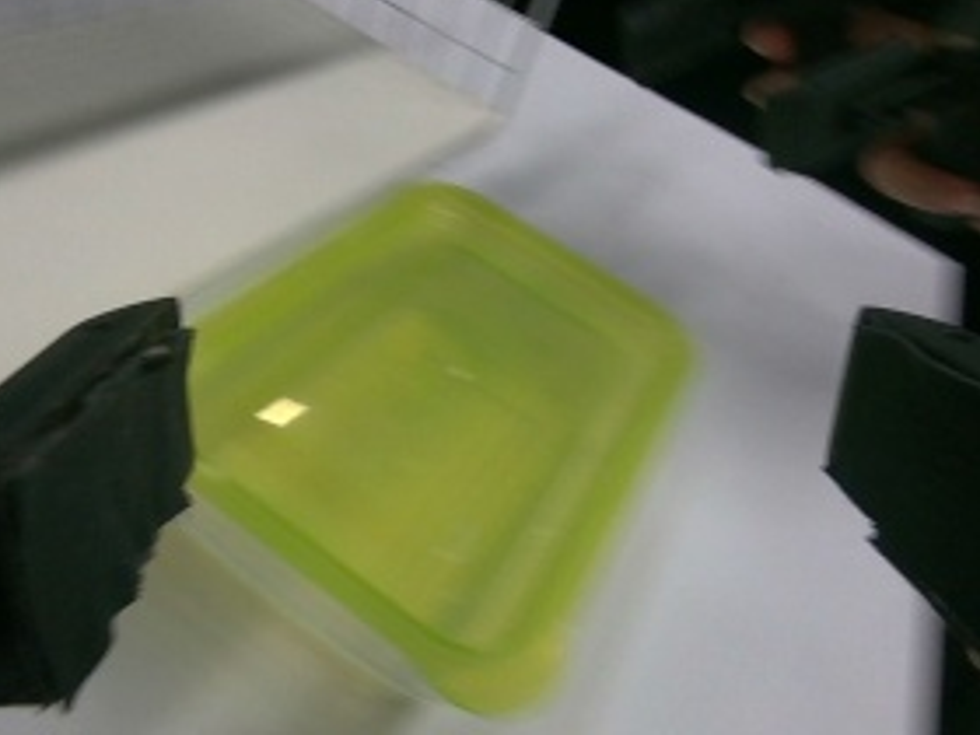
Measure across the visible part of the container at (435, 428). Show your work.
Physical size ≈ 11.2 cm
Opposite edges: (213, 311), (615, 532)
Size in the image = √((615 − 213)² + (532 − 311)²) = 459 px
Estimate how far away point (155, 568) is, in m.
0.19
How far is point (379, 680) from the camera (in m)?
0.18
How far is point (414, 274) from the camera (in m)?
0.27
